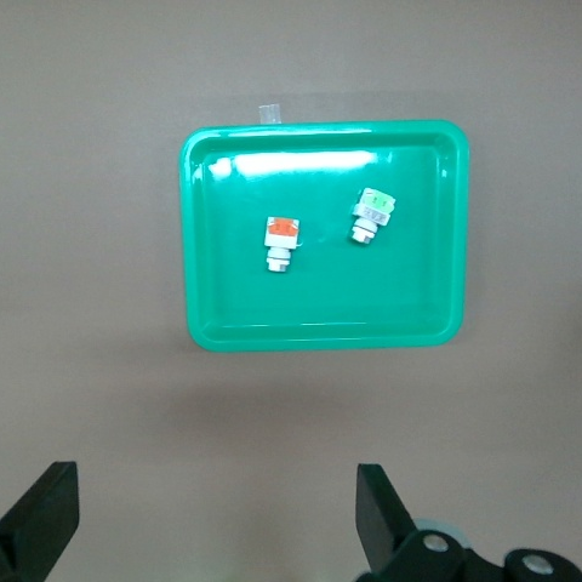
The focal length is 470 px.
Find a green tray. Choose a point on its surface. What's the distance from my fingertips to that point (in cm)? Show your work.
Where the fingertips would meet: at (219, 473), depth: about 16.4 cm
Green tray: at (346, 294), depth: about 59.1 cm
Ahead = object depth - fingertip depth = 59.1 - 16.4 = 42.7 cm
Right of the fingertips: about 13.3 cm
Down from the fingertips: about -6.5 cm
Straight-line distance = sqrt(ahead^2 + right^2 + down^2) = sqrt(42.7^2 + 13.3^2 + (-6.5)^2) = 45.2 cm
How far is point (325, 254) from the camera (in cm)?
58.4
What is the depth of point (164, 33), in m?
0.547
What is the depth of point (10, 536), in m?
0.113
